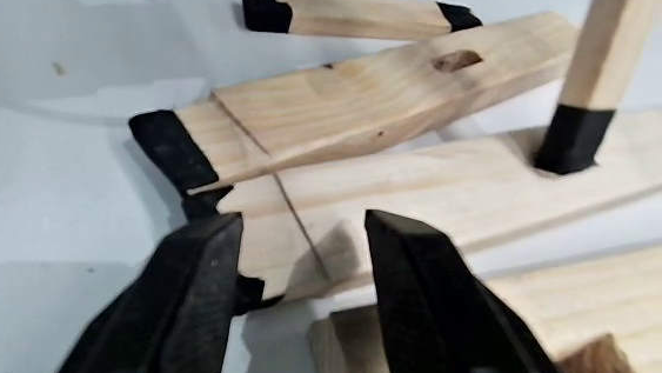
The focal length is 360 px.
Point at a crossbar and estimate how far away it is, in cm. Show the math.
Pixel: (597, 17)
Opposite edges: (581, 33), (640, 53)
Size in pixels = √((640 − 581)² + (53 − 33)²) = 62 px
Physical size ≈ 2.0 cm
Distance = focal length × physical size / size in pixels = 360 × 2.0 / 62 = 11.6 cm
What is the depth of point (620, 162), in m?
0.156
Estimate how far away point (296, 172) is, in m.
0.127
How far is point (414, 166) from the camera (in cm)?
13.7
